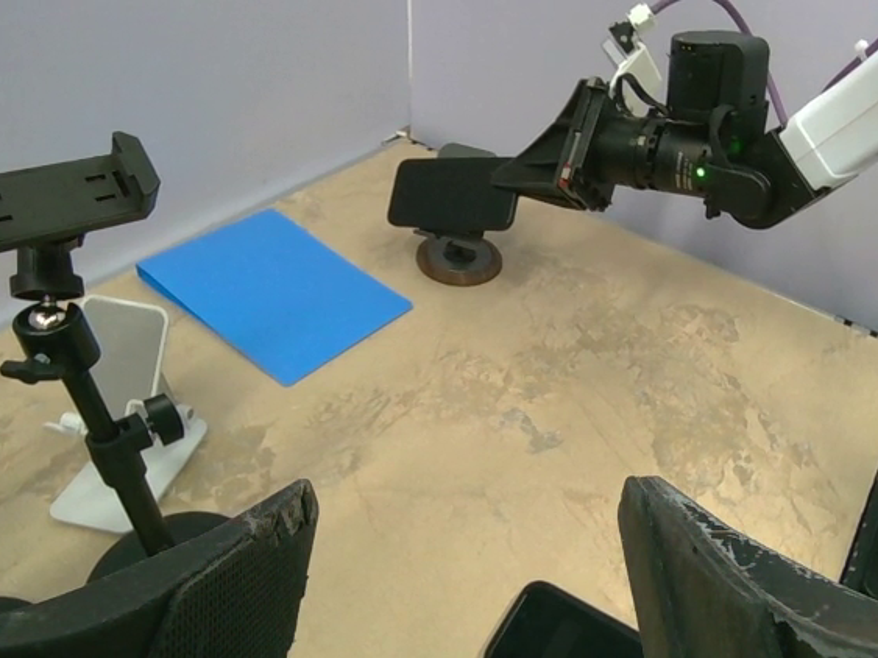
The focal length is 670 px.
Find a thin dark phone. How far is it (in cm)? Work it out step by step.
Pixel: (449, 201)
Opposite edges: (453, 158), (453, 233)
Span in the image = 233 - 158 = 75 px
True span ≈ 7.2 cm
Depth = focal length * true span / span in the image = 670 * 7.2 / 75 = 64.3 cm
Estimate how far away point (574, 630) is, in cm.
43.4
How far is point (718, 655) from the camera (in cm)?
9.5
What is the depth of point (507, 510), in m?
0.51
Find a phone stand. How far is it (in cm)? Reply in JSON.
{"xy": [128, 323], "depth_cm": 45.2}
